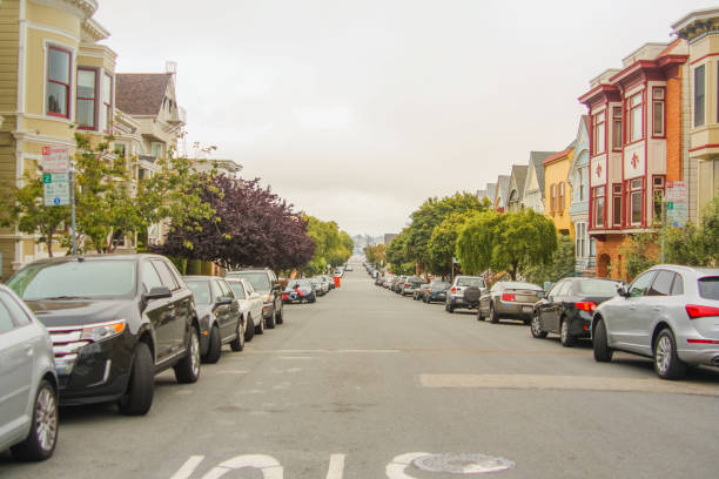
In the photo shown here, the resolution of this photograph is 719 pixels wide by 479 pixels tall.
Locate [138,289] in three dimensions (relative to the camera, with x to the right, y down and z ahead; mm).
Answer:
(-2647, 597, 9289)

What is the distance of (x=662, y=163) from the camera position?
3184 cm

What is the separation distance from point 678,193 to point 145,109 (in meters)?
35.1

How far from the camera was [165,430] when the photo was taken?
8070 millimetres

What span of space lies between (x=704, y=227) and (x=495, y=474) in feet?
53.4

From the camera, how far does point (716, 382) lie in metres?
11.9

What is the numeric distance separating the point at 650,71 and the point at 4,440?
101 feet

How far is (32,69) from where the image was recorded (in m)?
22.8

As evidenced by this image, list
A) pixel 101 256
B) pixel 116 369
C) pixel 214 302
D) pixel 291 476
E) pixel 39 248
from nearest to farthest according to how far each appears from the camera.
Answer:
pixel 291 476
pixel 116 369
pixel 101 256
pixel 214 302
pixel 39 248

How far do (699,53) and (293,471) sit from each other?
24.7 metres

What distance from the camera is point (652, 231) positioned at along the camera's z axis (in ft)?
80.7

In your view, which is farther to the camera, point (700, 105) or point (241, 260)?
point (241, 260)

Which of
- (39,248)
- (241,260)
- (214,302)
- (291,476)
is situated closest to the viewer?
(291,476)

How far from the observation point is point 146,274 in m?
9.88

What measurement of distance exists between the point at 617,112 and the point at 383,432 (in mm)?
31252

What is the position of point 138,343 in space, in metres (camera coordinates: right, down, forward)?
(-2.45, 1.15, 8.61)

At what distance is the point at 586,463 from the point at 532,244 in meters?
33.4

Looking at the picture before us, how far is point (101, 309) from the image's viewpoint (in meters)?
8.35

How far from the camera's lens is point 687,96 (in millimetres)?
30781

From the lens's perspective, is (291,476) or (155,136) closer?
(291,476)

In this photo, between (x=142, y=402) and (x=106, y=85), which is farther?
(x=106, y=85)

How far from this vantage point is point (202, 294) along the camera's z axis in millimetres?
15203

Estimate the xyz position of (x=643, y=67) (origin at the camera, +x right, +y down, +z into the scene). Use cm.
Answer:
(1152, -699, 3155)
